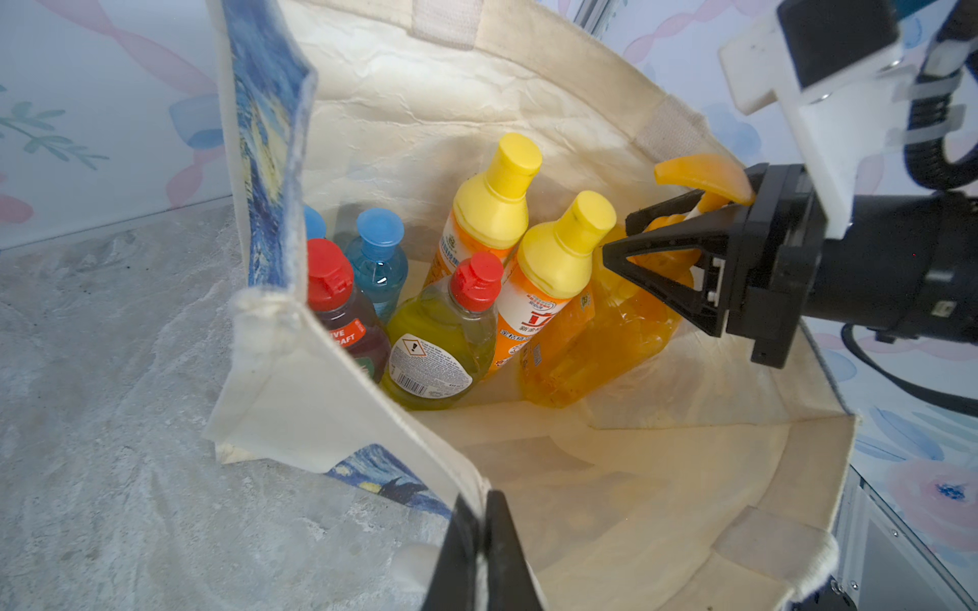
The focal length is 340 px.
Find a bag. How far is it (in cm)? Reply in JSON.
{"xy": [388, 109], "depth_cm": 20.7}
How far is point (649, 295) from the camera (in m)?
0.233
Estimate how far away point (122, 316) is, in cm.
30.0
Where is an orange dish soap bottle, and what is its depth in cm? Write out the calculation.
Position in the image: (487, 223)
Edge pixels: (453, 203), (526, 229)
Apparent size = sqrt((526 - 453)^2 + (229 - 203)^2) = 77 px
Real size ≈ 5.2 cm
Distance from the camera = focal length * real size / apparent size = 340 * 5.2 / 77 = 23.0 cm
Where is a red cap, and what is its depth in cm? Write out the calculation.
Position in the image: (477, 276)
Edge pixels: (461, 305), (494, 255)
Apparent size = sqrt((494 - 461)^2 + (305 - 255)^2) = 60 px
Real size ≈ 3.4 cm
Distance from the camera = focal length * real size / apparent size = 340 * 3.4 / 60 = 19.3 cm
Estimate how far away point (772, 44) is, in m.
0.133
